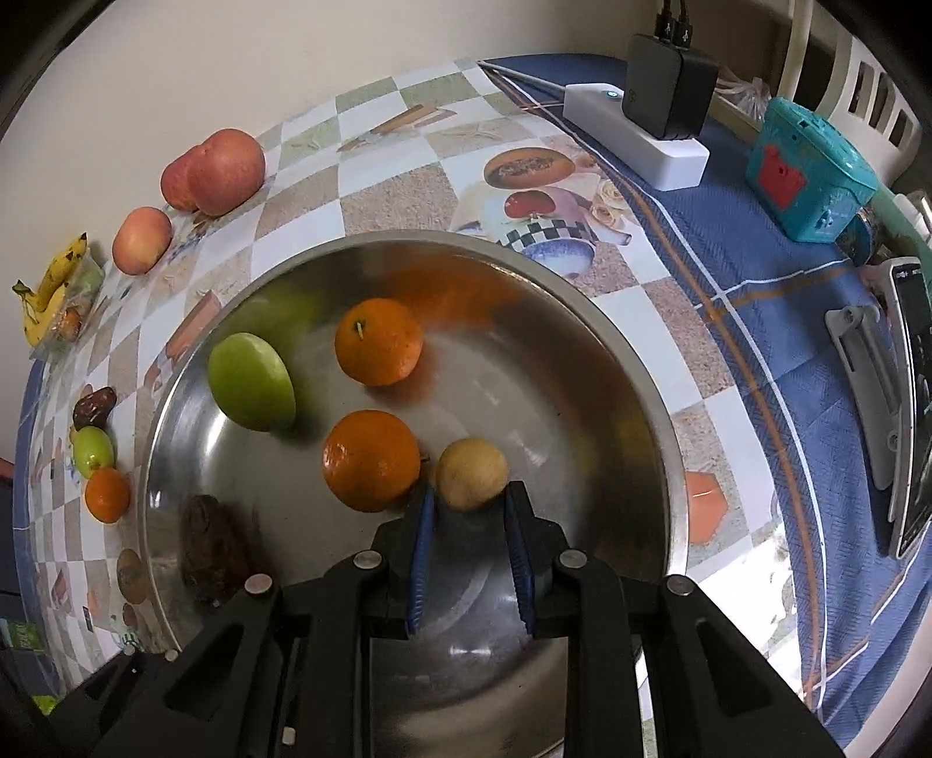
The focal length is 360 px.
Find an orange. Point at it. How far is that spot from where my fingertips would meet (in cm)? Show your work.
Where the fingertips would meet: pixel (467, 499), depth ≈ 12.9 cm
Orange: pixel (373, 461), depth ≈ 11.0 cm
Forward = object depth - fingertip depth = 11.0 - 12.9 = -1.9 cm
Right of the fingertips ≈ -3.0 cm
Down from the fingertips ≈ -1.7 cm
Total distance = sqrt(forward^2 + right^2 + down^2) = sqrt((-1.9)^2 + (-3.0)^2 + (-1.7)^2) = 3.9 cm
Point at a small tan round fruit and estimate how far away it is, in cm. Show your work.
Position in the image: (470, 474)
Edges: (450, 444), (489, 501)
Apparent size = sqrt((489 - 450)^2 + (501 - 444)^2) = 69 px
True size ≈ 2.4 cm
Depth = focal length * true size / apparent size = 360 * 2.4 / 69 = 12.5 cm
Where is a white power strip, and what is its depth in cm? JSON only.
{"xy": [635, 140], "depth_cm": 15.9}
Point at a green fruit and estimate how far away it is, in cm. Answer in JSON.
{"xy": [252, 382], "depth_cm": 12.9}
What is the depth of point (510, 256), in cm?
12.6
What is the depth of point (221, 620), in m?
0.052
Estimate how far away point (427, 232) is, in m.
0.138
